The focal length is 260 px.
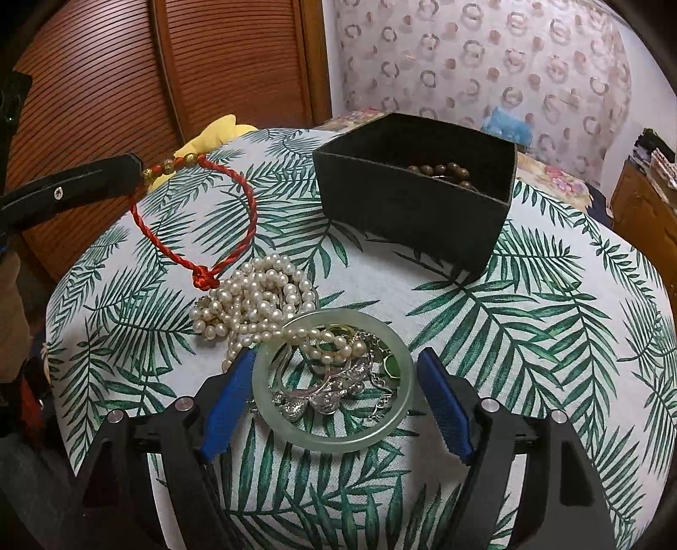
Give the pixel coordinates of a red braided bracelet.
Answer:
(250, 198)

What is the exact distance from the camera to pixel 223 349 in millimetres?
138

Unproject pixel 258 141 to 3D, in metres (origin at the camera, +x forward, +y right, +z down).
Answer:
(0.355, -0.124, -0.228)

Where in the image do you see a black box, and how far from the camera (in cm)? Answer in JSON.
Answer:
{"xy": [406, 211], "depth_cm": 15.1}

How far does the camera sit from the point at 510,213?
0.190 metres

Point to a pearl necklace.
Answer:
[254,301]

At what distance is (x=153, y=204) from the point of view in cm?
27.5

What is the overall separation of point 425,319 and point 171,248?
21.9cm

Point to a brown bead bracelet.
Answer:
(439, 171)

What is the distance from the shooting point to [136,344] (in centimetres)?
14.3

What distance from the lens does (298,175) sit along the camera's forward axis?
0.256m

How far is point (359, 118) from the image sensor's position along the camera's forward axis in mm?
1182

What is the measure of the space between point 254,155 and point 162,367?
11.71 inches

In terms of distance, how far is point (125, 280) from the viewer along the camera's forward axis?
0.616 feet

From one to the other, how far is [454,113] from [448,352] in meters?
2.072

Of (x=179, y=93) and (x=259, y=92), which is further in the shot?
(x=259, y=92)

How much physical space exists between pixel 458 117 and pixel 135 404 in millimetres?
2181

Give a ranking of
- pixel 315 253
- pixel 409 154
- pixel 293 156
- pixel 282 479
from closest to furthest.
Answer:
pixel 282 479
pixel 315 253
pixel 409 154
pixel 293 156

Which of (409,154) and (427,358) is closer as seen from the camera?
(427,358)

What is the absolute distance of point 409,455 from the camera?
9.5 centimetres

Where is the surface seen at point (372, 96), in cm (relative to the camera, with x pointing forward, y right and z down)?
(173.9, 29.5, -157.1)

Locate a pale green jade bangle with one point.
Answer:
(334, 442)
